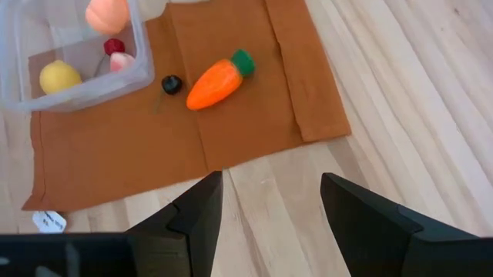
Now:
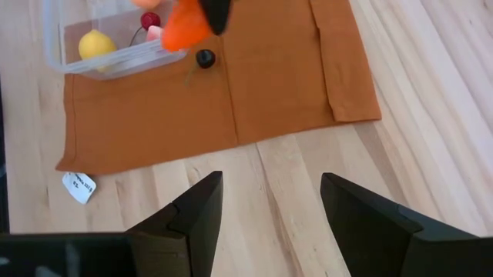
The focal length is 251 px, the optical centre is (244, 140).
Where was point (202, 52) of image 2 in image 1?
[169, 78]
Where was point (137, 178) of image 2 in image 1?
[109, 211]
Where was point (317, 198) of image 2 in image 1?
[293, 223]
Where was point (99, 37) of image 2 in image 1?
[61, 68]
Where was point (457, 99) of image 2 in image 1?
[432, 110]
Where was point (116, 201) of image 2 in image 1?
hidden
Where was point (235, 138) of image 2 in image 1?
[204, 165]
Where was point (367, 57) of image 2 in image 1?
[337, 71]
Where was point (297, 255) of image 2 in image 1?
out of view
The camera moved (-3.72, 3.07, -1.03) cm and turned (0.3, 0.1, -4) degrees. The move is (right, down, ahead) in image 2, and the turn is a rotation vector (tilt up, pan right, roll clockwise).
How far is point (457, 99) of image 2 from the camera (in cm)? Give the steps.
In image 1: (432, 110)
Lens distortion: small
With the camera's turn undone = (432, 110) rotated by (-0.3, -0.1, 4) degrees = (433, 125)
Parallax in y = 125 − 99 = 26 px
Pixels from centre = 125 − 140 = -15 px
Depth = (focal length × move down − pixels from centre × move ahead) ÷ parallax = (251 × 3.07 − (-15) × (-1.03)) ÷ 26 = (770.57 − 15.45) ÷ 26 = 755.12 ÷ 26 = 29.0 cm
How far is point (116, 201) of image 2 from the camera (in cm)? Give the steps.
In image 1: hidden, so can't triangulate
Estimated depth ≈ 31.2 cm
